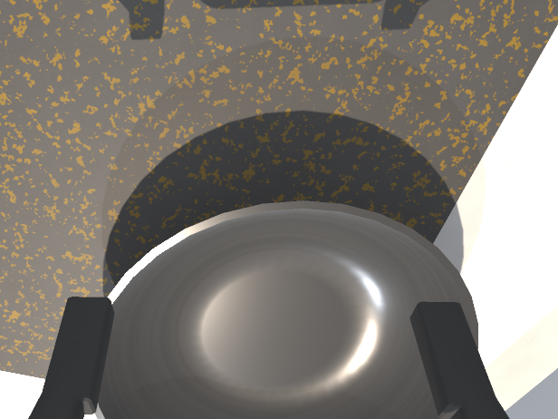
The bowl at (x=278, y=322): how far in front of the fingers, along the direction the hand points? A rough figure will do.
Roughly 53mm.

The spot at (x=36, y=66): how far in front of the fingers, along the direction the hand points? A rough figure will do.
Roughly 91mm.

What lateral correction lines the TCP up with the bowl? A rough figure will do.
Right by 15mm.

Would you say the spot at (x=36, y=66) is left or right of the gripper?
Left.

